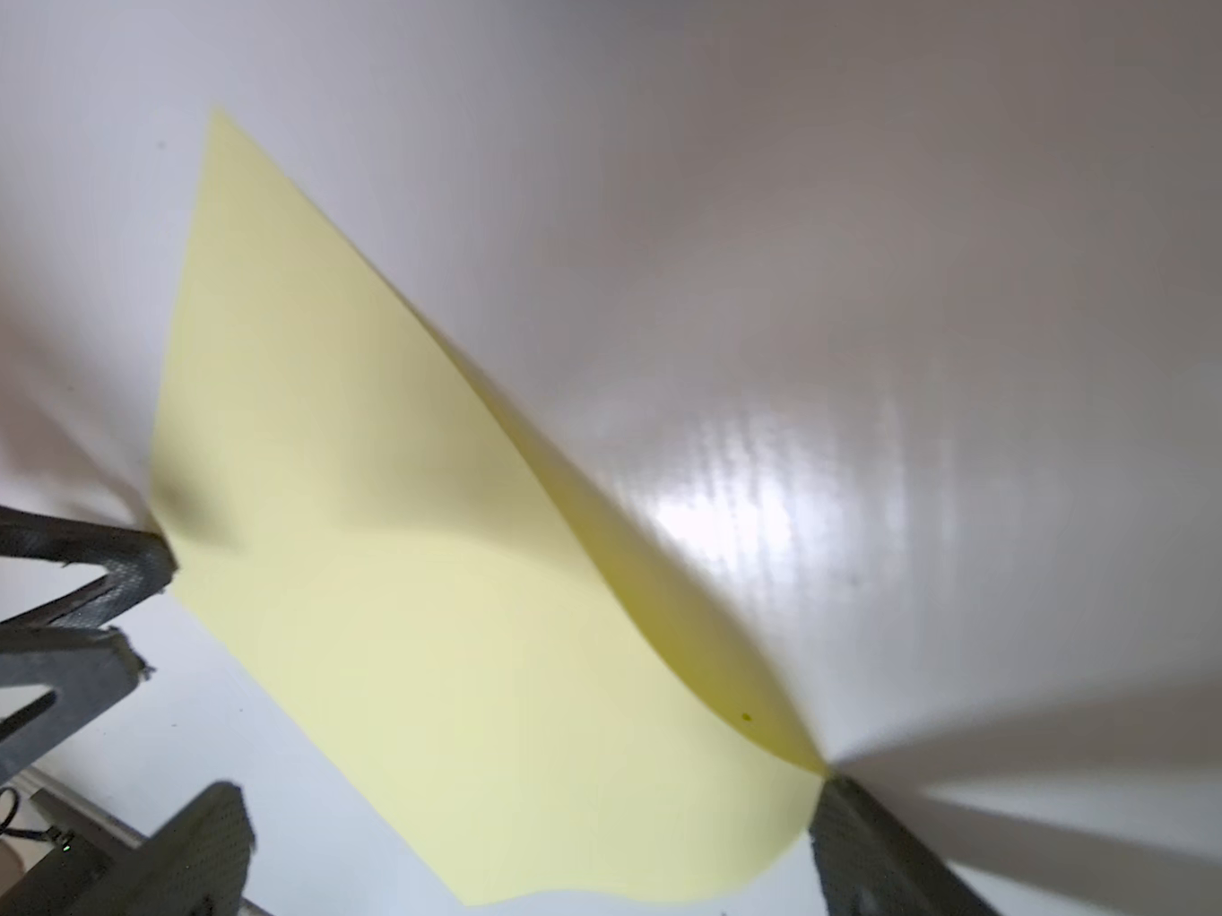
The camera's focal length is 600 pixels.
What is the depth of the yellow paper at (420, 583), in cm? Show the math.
Actual size: about 14.7 cm
Edges: (171, 329), (722, 890)
Size in the image = sqrt((722 - 171)^2 + (890 - 329)^2) = 786 px
Depth = focal length * actual size / size in the image = 600 * 14.7 / 786 = 11.2 cm
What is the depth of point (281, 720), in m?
0.18
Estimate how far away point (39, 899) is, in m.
0.44
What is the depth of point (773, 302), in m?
0.07
